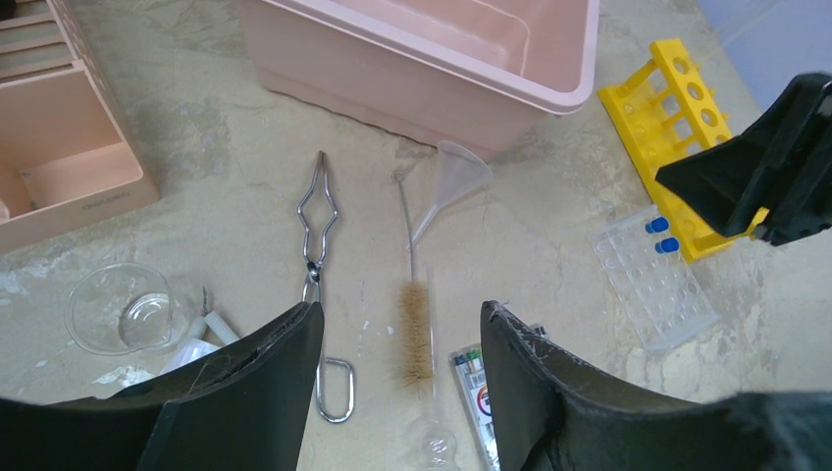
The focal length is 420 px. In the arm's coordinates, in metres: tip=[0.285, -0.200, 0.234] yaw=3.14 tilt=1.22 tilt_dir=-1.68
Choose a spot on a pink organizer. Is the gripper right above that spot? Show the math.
Pink organizer: at (74, 177)
Spot straight below the gripper: (341, 363)
Offset right in the image ≈ -0.222 m
Offset up in the image ≈ 0.137 m
Image right, in the arm's axes = (cos(yaw), sin(yaw)) = (cos(3.14), sin(3.14)) = (-1.000, 0.002)
Image up, in the arm's axes = (-sin(yaw), cos(yaw)) = (-0.002, -1.000)
Move = offset right × image right + offset up × image up = -0.222 × (-1.000, 0.002) + 0.137 × (-0.002, -1.000) = (0.222, -0.137) m
Target = tip + move = (0.285, -0.200) + (0.222, -0.137) = (0.507, -0.337) m
Distance to move = √(0.222² + (-0.137)²) = 0.261 m
Lined up (within 0.02 m)? 0.261 ≥ 0.02, so no
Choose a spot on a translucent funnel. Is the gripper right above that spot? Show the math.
Translucent funnel: at (463, 172)
Spot straight below the gripper: (341, 363)
Offset right in the image ≈ 0.109 m
Offset up in the image ≈ 0.189 m
Image right, in the arm's axes = (cos(yaw), sin(yaw)) = (cos(3.14), sin(3.14)) = (-1.000, 0.002)
Image up, in the arm's axes = (-sin(yaw), cos(yaw)) = (-0.002, -1.000)
Move = offset right × image right + offset up × image up = 0.109 × (-1.000, 0.002) + 0.189 × (-0.002, -1.000) = (-0.109, -0.189) m
Target = tip + move = (0.285, -0.200) + (-0.109, -0.189) = (0.176, -0.389) m
Distance to move = √((-0.109)² + (-0.189)²) = 0.218 m
Lined up (within 0.02 m)? 0.218 ≥ 0.02, so no
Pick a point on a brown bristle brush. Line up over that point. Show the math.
Brown bristle brush: at (414, 296)
Spot straight below the gripper: (341, 363)
Offset right in the image ≈ 0.058 m
Offset up in the image ≈ 0.056 m
Image right, in the arm's axes = (cos(yaw), sin(yaw)) = (cos(3.14), sin(3.14)) = (-1.000, 0.002)
Image up, in the arm's axes = (-sin(yaw), cos(yaw)) = (-0.002, -1.000)
Move = offset right × image right + offset up × image up = 0.058 × (-1.000, 0.002) + 0.056 × (-0.002, -1.000) = (-0.058, -0.056) m
Target = tip + move = (0.285, -0.200) + (-0.058, -0.056) = (0.227, -0.256) m
Distance to move = √((-0.058)² + (-0.056)²) = 0.081 m
Lined up before the move (within 0.02 m)? 0.081 ≥ 0.02, so no
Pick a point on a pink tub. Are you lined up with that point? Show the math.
Pink tub: at (441, 69)
Spot straight below the gripper: (341, 363)
Offset right in the image ≈ 0.043 m
Offset up in the image ≈ 0.187 m
Image right, in the arm's axes = (cos(yaw), sin(yaw)) = (cos(3.14), sin(3.14)) = (-1.000, 0.002)
Image up, in the arm's axes = (-sin(yaw), cos(yaw)) = (-0.002, -1.000)
Move = offset right × image right + offset up × image up = 0.043 × (-1.000, 0.002) + 0.187 × (-0.002, -1.000) = (-0.043, -0.187) m
Target = tip + move = (0.285, -0.200) + (-0.043, -0.187) = (0.242, -0.387) m
Distance to move = √((-0.043)² + (-0.187)²) = 0.192 m
Lined up (within 0.02 m)? 0.192 ≥ 0.02, so no
